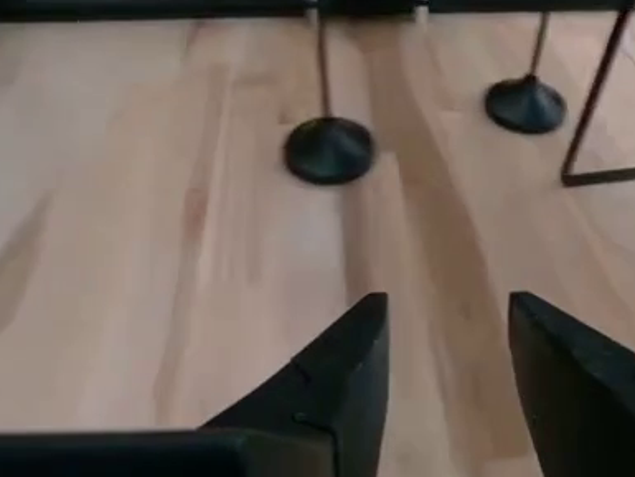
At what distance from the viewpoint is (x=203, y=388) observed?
11.23 inches

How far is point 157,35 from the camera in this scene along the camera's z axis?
0.540 meters

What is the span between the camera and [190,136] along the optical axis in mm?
428

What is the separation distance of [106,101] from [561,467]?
46.6cm

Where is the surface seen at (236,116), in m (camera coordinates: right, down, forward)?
(-0.063, -0.099, 0.443)

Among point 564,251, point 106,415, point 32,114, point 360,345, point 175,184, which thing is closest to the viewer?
point 360,345

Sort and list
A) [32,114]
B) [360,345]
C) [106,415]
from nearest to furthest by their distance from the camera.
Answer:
[360,345], [106,415], [32,114]

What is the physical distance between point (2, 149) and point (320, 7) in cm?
30.5

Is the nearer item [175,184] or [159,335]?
[159,335]

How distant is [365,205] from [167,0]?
33.9 cm

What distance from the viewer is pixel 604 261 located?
316 mm

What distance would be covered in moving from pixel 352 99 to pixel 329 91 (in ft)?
0.076

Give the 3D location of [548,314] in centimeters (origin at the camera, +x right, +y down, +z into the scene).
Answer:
(4.0, 1.3, 8.7)

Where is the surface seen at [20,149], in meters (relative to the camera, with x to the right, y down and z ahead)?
(-0.215, -0.066, 0.429)

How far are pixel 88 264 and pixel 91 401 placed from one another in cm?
9.3

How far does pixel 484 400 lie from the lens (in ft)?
0.868

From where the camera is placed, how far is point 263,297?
32.0 centimetres

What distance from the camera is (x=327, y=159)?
38.1 centimetres

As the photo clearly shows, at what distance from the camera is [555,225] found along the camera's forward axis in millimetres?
339

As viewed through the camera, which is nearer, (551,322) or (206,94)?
(551,322)

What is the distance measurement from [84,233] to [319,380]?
33.0 cm

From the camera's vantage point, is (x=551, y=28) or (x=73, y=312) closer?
(x=73, y=312)

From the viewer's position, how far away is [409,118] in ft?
1.401
